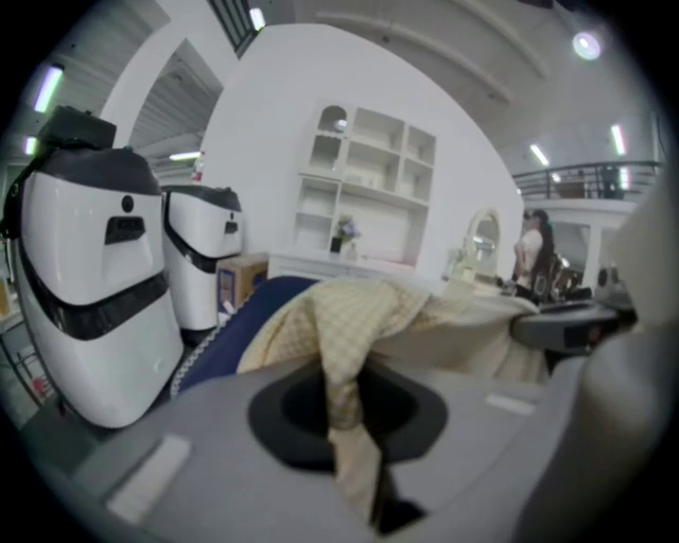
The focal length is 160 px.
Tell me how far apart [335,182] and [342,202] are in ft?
0.824

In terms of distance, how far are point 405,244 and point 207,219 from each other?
1440 millimetres

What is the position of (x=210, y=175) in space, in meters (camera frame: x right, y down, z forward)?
(-1.154, -0.852, 1.054)

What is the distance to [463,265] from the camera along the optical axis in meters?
1.360

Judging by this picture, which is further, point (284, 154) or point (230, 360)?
point (284, 154)

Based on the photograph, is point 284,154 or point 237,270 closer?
point 237,270

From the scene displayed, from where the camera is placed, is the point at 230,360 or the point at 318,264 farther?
the point at 318,264

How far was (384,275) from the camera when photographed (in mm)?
777

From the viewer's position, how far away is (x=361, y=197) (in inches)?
48.72

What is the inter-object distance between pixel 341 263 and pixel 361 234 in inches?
25.14

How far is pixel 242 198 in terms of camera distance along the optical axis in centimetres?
113.9

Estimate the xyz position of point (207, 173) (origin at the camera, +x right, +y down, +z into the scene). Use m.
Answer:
(-1.193, -0.879, 1.045)

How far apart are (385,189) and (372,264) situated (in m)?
0.719

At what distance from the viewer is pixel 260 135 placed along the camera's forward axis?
3.366ft

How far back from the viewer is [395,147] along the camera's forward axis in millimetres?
1069

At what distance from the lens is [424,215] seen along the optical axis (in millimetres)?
1126

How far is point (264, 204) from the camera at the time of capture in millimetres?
1169
